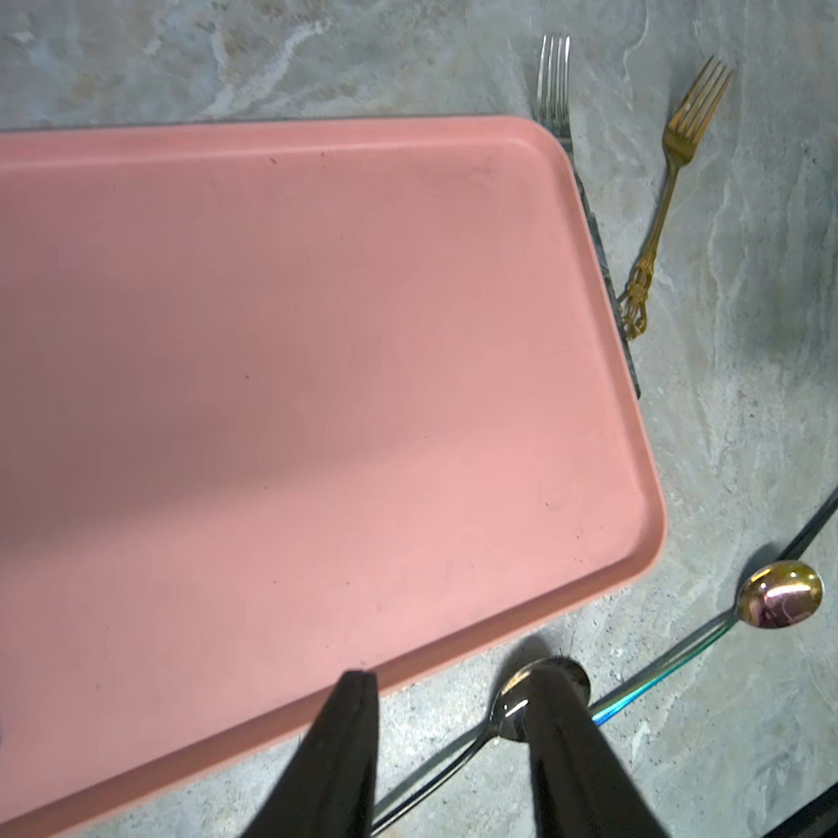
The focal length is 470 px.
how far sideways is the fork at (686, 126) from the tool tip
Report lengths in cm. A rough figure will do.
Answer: Right: 17 centimeters
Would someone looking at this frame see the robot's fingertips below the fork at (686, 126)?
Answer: Yep
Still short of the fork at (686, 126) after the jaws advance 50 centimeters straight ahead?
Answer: Nope
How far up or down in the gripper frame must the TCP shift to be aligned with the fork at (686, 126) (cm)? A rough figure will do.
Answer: Up: 11 centimeters
